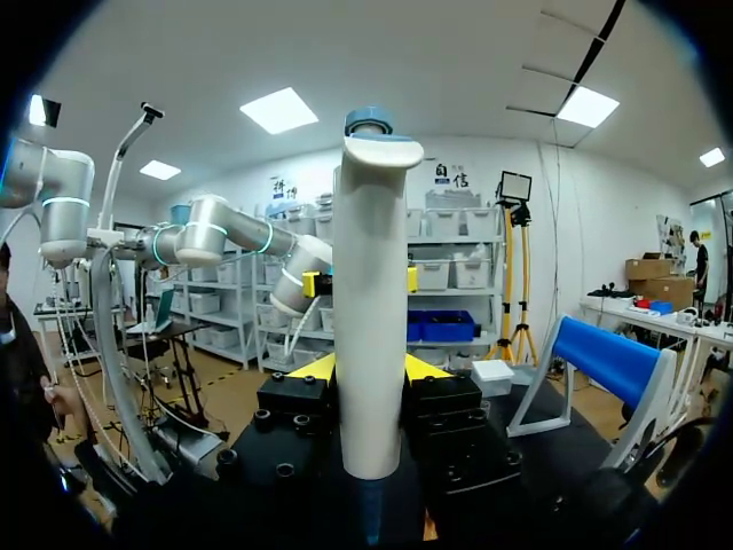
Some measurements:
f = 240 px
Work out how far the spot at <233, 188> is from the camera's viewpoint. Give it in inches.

Approx. 119.3 inches.

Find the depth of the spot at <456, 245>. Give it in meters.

Approx. 2.203 meters.

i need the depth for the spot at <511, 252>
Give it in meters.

Approx. 1.620 meters.

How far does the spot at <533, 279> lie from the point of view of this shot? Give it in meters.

Approx. 2.133 meters.

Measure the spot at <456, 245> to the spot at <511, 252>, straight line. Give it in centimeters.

Approx. 64.3 centimeters.

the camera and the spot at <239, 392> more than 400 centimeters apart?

No.

